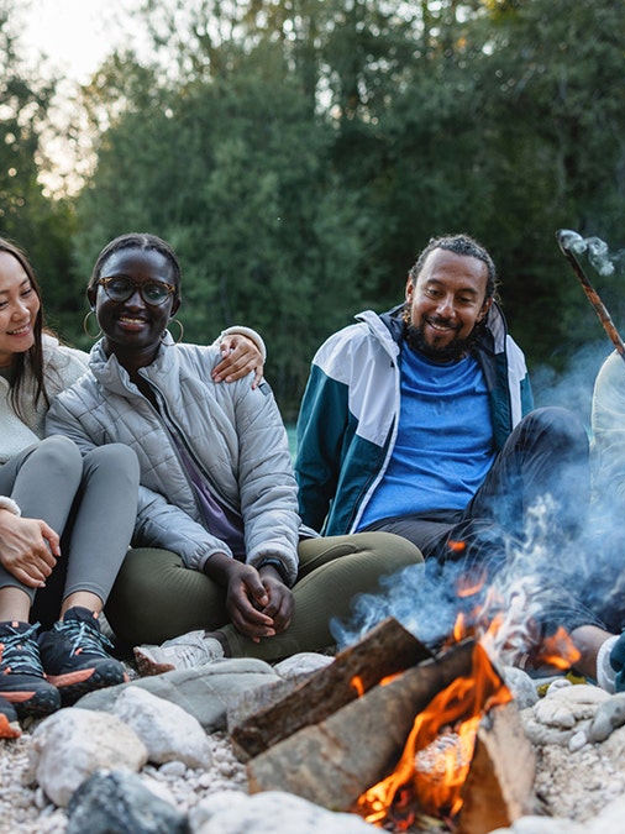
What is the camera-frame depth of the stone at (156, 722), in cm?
220.3
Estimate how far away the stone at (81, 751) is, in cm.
206.4
